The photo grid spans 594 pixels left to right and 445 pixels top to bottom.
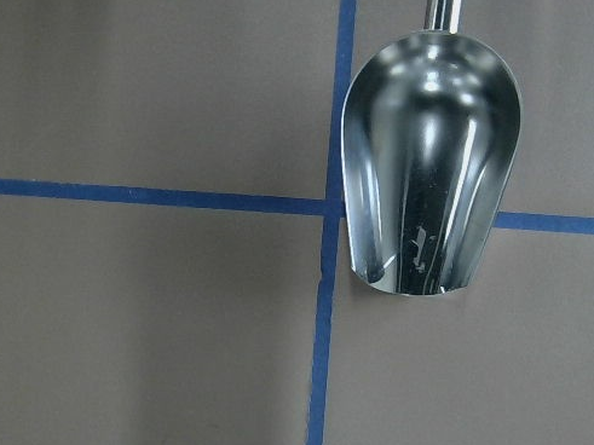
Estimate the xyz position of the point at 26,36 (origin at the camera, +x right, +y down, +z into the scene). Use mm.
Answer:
(-171, -117, 370)

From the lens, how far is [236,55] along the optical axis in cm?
35.5

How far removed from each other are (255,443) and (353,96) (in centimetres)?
21.4

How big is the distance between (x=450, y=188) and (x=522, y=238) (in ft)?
0.207

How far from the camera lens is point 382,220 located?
0.318m

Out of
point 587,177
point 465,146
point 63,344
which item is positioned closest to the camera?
point 465,146

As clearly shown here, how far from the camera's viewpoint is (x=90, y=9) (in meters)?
0.366

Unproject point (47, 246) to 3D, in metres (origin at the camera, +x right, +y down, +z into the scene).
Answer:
(-0.156, 0.015, 0.360)

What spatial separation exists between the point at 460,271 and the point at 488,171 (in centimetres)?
5.8

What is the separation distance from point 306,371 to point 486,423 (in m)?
0.113

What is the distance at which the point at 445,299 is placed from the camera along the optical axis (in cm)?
33.3

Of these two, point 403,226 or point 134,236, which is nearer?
point 403,226

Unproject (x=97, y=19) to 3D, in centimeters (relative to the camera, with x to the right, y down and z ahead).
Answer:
(-12.5, -12.7, 36.5)

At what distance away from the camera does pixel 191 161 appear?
354mm

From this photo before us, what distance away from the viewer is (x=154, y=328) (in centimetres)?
35.1

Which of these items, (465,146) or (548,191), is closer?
(465,146)

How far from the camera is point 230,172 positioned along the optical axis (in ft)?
1.153

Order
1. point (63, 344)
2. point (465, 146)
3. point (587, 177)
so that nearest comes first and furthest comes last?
point (465, 146), point (587, 177), point (63, 344)

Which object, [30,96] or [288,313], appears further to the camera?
[30,96]

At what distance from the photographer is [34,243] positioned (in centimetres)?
36.1

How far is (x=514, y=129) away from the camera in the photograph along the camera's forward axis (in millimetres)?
297

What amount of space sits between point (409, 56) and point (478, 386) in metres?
0.196

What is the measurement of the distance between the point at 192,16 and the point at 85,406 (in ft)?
0.828
